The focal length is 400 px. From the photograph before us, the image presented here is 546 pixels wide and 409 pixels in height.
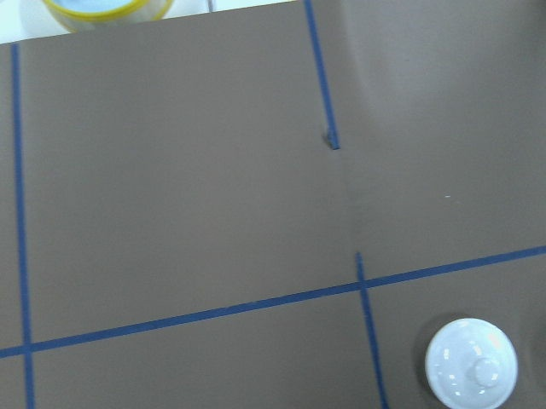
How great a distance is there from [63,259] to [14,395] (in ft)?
0.524

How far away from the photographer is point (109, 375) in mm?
453

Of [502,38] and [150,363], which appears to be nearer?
[150,363]

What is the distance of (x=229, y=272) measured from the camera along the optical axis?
47.6 cm

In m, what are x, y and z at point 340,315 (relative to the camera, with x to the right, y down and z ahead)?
(0.080, 0.129, 0.469)

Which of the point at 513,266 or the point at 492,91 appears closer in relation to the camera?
the point at 513,266

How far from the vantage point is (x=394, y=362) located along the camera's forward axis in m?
0.462

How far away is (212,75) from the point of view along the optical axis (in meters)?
0.522

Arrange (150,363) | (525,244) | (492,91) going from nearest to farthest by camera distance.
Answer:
(150,363)
(525,244)
(492,91)

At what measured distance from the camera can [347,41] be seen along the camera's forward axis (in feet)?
1.760

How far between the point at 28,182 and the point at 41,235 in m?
0.069

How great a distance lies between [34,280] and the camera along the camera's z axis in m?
0.469

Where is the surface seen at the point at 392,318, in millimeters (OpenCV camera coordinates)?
(141, 132, 471)

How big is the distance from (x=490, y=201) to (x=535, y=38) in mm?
248

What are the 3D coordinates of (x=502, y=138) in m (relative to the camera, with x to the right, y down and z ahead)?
(0.299, -0.090, 0.518)

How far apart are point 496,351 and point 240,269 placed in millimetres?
311

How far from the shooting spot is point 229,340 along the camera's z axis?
0.462 metres

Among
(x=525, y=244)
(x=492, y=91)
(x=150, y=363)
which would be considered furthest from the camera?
(x=492, y=91)

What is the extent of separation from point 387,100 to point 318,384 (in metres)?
0.366

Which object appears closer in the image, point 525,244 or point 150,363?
point 150,363

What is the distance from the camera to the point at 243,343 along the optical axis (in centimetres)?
46.1

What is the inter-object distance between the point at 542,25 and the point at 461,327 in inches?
17.16

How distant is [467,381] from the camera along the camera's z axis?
443 millimetres
